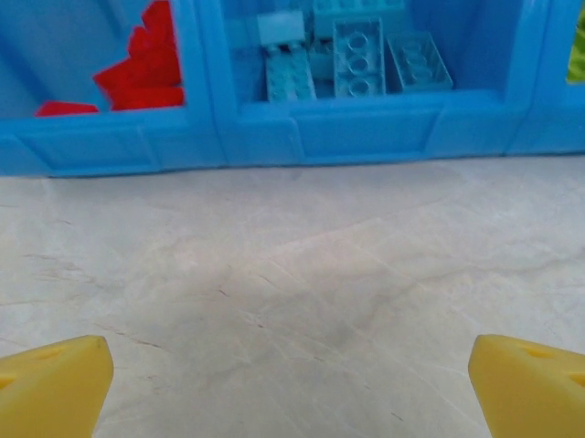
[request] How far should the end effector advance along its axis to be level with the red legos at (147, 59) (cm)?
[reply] 24.7 cm
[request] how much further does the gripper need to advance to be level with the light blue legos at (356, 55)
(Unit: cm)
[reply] 18.9 cm
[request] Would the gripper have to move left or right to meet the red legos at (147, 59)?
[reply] left
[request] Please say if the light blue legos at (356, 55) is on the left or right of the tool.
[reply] right
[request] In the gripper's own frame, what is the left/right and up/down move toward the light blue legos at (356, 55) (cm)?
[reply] right by 4.5 cm, up by 6.7 cm
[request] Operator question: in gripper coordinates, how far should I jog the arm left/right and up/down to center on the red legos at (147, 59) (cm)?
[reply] left by 11.3 cm, up by 6.3 cm
